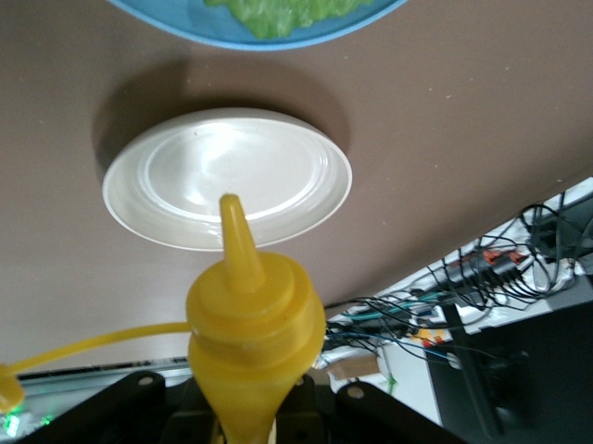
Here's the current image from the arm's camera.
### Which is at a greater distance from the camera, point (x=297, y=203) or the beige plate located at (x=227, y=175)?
point (x=297, y=203)

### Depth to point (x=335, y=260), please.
57.7cm

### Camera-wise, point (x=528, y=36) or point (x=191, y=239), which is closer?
point (x=528, y=36)

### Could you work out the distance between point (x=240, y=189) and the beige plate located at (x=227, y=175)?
2.6cm

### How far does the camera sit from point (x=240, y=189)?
32.6cm

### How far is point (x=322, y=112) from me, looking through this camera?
26.5cm

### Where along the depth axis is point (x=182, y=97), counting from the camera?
22.8cm

